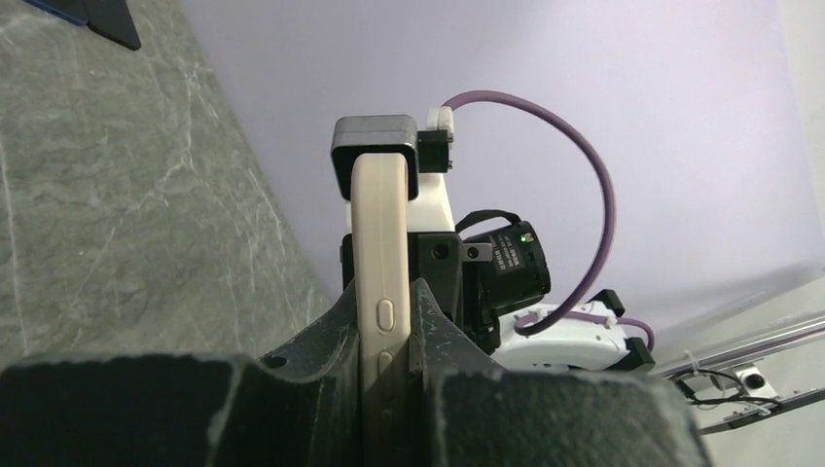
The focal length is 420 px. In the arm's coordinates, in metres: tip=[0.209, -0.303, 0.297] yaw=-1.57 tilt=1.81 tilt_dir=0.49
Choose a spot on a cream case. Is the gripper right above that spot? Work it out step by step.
Cream case: pixel (379, 224)
Going straight down, the gripper lands: left of the picture
Gap right in the picture: about -0.035 m (measured parallel to the ground, though from here the point appears right of the landing spot)
Gap up in the picture: about -0.051 m
Picture right, in the arm's axes = (cos(yaw), sin(yaw)) = (cos(-1.57), sin(-1.57)) = (0.001, -1.000)
Picture up, in the arm's axes = (-sin(yaw), cos(yaw)) = (1.000, 0.001)
Move = gap right * picture right + gap up * picture up = -0.035 * (0.001, -1.000) + (-0.051) * (1.000, 0.001) = (-0.051, 0.035) m
Target = tip + move = (0.209, -0.303) + (-0.051, 0.035) = (0.158, -0.268) m
Length of the move = sqrt((-0.051)^2 + 0.035^2) = 0.062 m
Lined up (within 0.02 m)? 0.062 >= 0.02, so no
